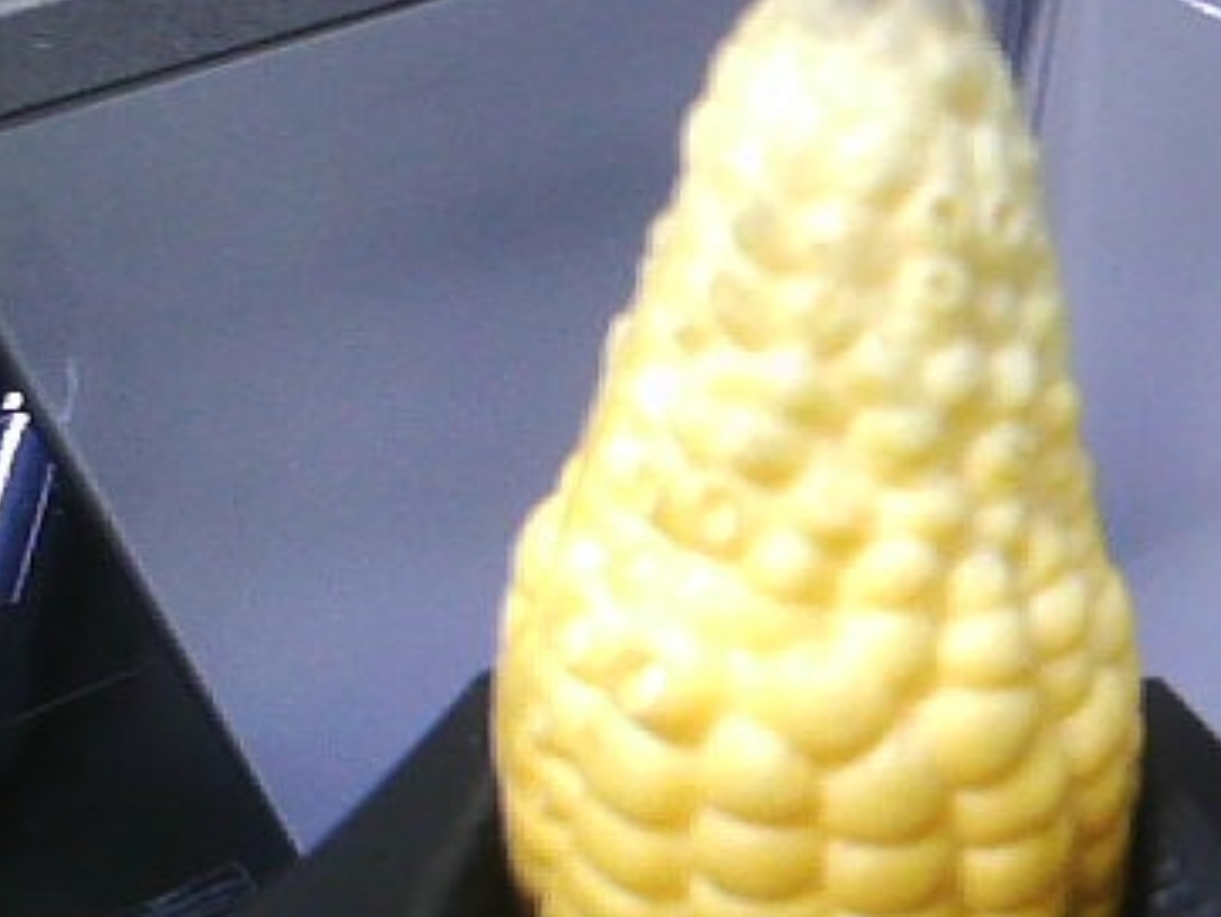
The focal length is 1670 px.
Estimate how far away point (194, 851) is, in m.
1.003
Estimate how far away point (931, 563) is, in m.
0.085
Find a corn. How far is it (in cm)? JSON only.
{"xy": [816, 654], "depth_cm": 8.4}
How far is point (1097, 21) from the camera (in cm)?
74.7
